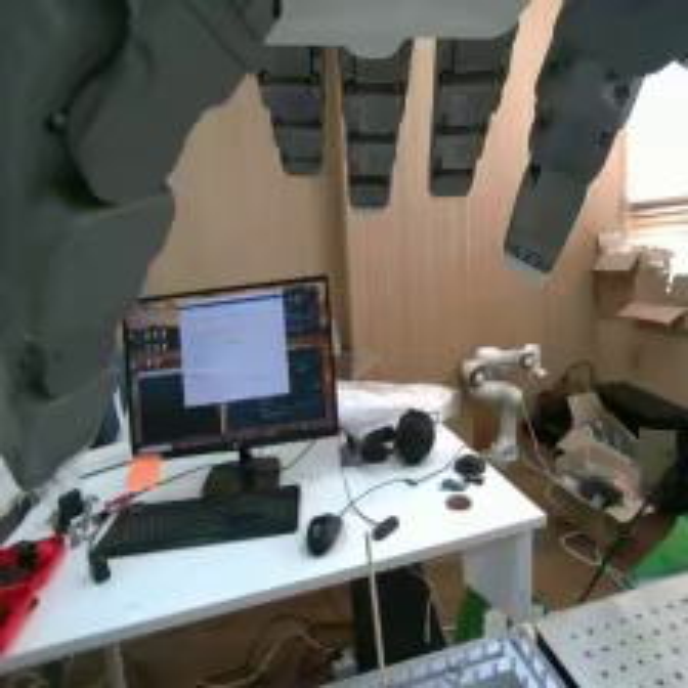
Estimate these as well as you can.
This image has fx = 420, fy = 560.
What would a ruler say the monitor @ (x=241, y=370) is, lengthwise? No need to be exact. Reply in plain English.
515 mm, roughly.
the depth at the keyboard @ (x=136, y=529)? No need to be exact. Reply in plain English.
Maybe 897 mm.
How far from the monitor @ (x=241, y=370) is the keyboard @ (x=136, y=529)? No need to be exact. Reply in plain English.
About 359 mm.
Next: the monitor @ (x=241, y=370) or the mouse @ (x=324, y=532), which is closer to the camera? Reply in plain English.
It's the mouse.
